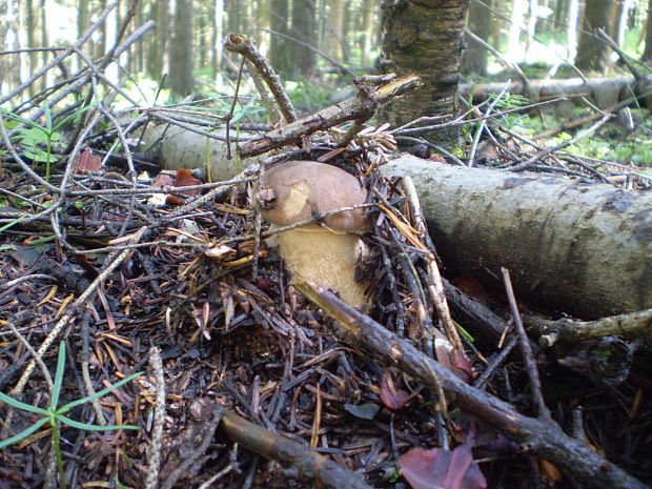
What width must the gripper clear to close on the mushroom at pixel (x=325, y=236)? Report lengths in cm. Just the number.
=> 6.4
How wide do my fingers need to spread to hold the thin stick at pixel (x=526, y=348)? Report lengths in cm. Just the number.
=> 0.5
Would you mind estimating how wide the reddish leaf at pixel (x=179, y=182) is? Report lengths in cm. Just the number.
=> 3.0
